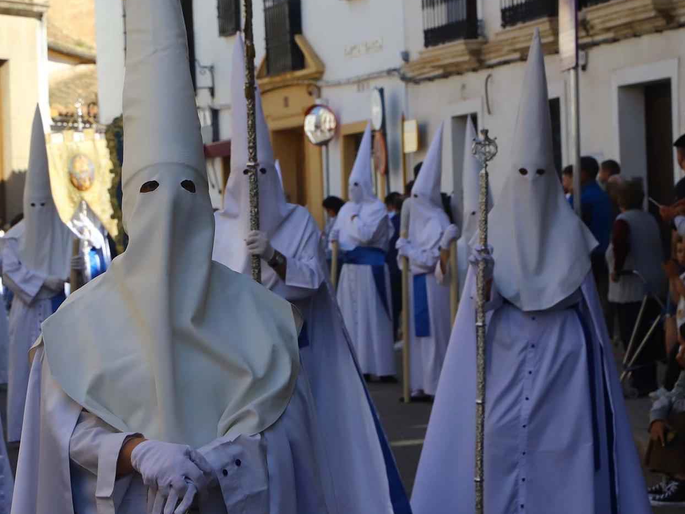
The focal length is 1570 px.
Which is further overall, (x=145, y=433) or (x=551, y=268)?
(x=551, y=268)

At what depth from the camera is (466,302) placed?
8.34 metres

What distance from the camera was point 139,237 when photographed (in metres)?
4.14

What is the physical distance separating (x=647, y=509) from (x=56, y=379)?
455 cm

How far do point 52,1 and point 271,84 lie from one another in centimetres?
2071

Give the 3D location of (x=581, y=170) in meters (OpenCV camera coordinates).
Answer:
(2.23, -0.81, 14.81)

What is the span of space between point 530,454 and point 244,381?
419 cm

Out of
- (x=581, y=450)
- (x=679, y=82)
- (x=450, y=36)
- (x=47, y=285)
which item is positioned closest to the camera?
(x=581, y=450)

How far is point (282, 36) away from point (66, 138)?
8169 mm

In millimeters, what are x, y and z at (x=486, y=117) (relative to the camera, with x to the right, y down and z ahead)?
(2066, -2002, 22660)

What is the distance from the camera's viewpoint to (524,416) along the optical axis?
26.7ft

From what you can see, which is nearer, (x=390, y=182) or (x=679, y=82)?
(x=679, y=82)

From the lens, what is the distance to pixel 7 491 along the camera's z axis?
27.7ft

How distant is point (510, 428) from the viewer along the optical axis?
814cm

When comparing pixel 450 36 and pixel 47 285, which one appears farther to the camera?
pixel 450 36

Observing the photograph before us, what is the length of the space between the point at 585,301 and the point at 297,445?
166 inches

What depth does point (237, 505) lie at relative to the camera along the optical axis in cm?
400

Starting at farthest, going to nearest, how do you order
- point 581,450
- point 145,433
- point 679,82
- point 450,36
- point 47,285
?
point 450,36 > point 679,82 > point 47,285 > point 581,450 > point 145,433

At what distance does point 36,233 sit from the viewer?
13225 mm

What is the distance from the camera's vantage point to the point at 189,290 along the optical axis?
415cm

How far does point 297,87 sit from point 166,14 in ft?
78.7

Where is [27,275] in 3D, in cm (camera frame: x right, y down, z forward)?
(-263, 15, 1305)

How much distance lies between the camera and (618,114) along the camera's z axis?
19086mm
